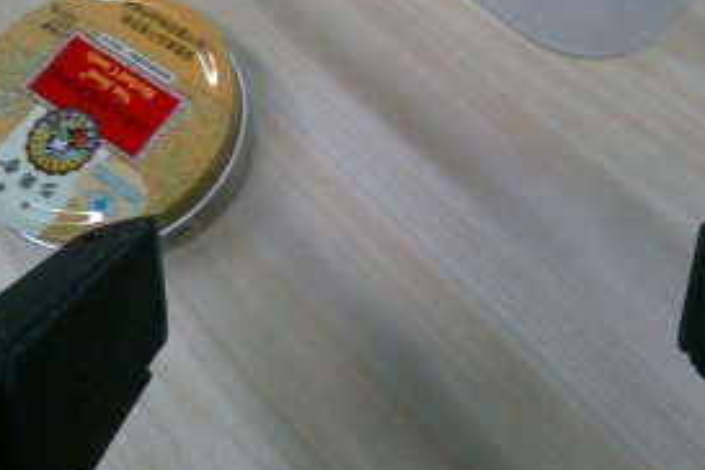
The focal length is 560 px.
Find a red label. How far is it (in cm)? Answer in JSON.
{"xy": [86, 83], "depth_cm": 13.9}
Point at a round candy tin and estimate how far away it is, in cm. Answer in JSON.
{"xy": [102, 125], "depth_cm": 13.5}
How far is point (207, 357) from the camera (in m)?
0.140
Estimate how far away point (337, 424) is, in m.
0.134
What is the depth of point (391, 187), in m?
0.152
